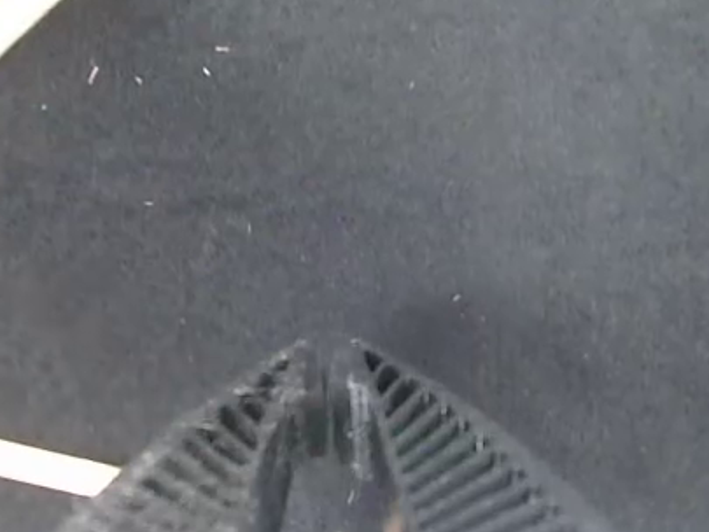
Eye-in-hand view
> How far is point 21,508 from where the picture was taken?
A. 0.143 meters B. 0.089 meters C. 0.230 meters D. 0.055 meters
A
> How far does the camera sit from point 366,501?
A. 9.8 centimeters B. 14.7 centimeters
B
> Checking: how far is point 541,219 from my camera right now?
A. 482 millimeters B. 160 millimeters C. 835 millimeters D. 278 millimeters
B
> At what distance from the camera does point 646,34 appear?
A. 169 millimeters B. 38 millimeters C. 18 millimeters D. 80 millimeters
A
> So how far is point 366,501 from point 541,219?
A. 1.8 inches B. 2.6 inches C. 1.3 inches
B
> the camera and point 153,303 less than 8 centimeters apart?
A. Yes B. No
B
